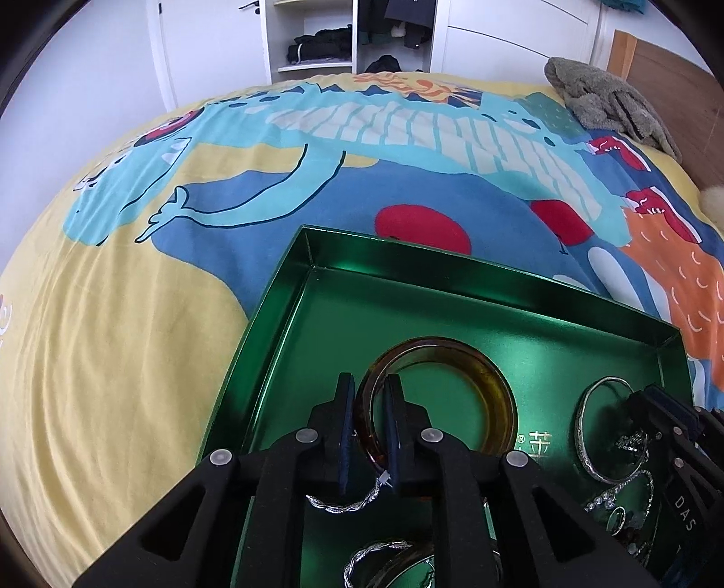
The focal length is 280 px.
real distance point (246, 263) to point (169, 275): 6.1 centimeters
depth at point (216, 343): 13.6 centimeters
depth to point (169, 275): 15.9 centimeters
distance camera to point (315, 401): 12.5 centimeters
